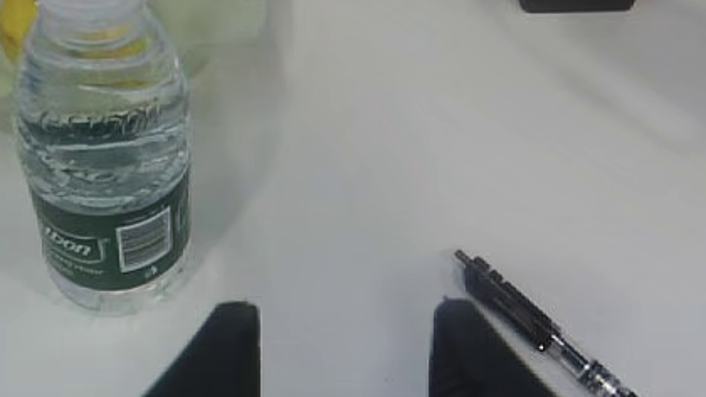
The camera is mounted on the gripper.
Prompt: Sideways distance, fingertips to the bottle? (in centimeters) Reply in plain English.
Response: Estimate: 7.5 centimeters to the left.

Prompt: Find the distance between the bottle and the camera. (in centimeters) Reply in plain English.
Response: Roughly 26.0 centimeters.

